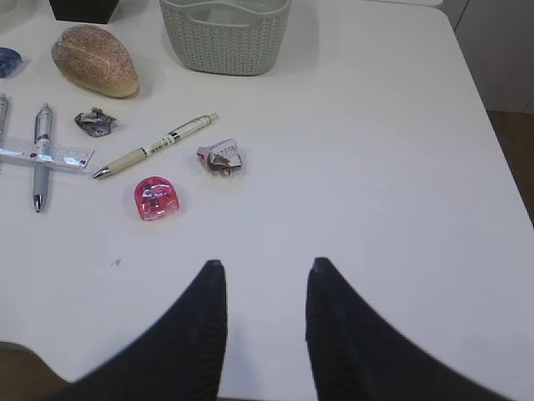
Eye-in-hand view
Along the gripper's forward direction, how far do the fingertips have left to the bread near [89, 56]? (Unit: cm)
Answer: 36.6 centimetres.
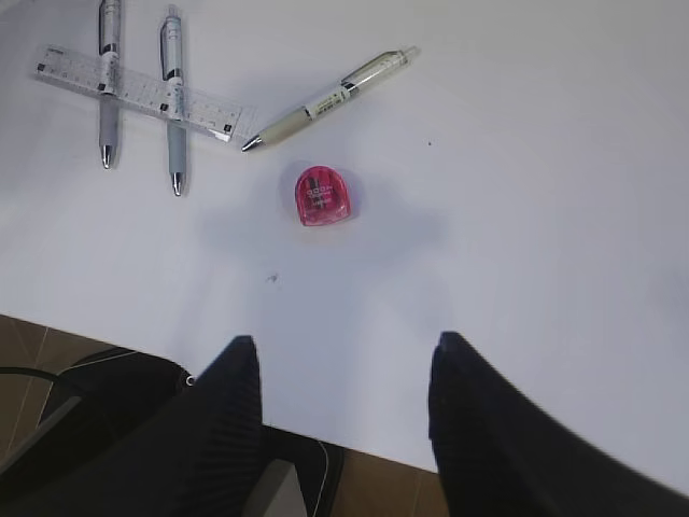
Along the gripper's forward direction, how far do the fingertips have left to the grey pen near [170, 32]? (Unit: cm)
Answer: 33.2 centimetres.
